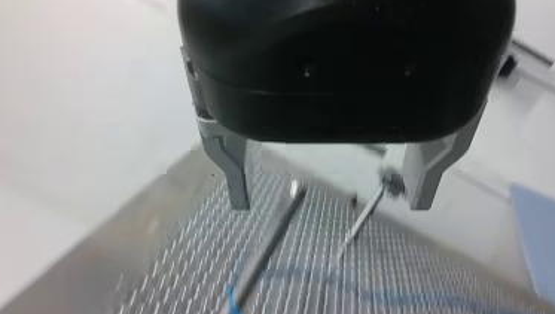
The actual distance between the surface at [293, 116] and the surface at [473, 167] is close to 1.31 m.
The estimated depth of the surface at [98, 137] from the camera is 1.32 m.
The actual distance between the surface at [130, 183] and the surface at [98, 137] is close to 0.16 m.
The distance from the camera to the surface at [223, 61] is 0.08 m.
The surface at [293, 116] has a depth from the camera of 0.09 m.
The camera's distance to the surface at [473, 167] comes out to 1.27 m.
